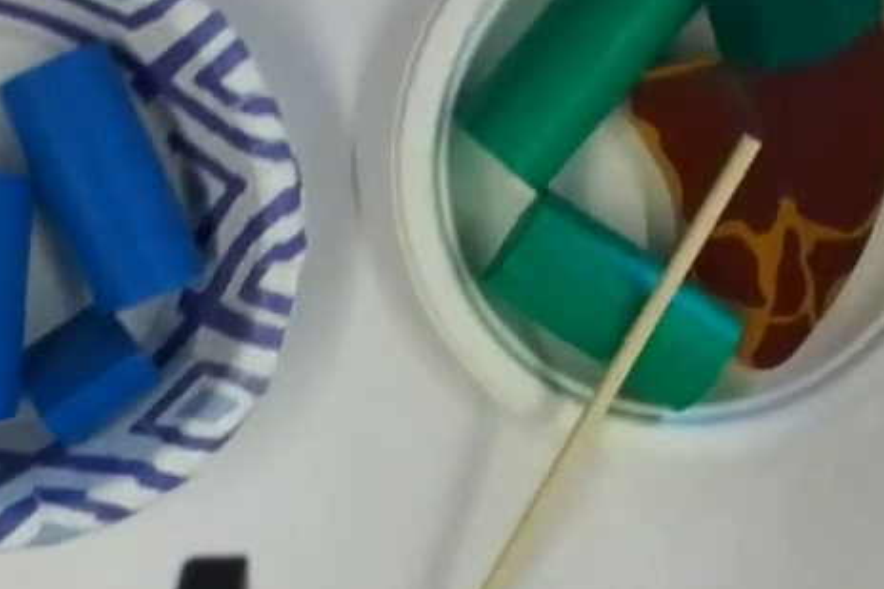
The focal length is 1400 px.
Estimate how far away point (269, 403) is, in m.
0.386
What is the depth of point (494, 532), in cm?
39.4
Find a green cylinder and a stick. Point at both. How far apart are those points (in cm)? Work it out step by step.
Green cylinder: at (601, 35), depth ≈ 33.1 cm
Stick: at (743, 155), depth ≈ 32.0 cm
Difference across the image ≈ 4.4 cm
Depth difference = 33.1 − 32.0 = 1.1 cm
Distance = √(difference across the image² + depth difference²) = √(4.4² + 1.1²) = 4.5 cm
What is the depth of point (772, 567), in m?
0.395
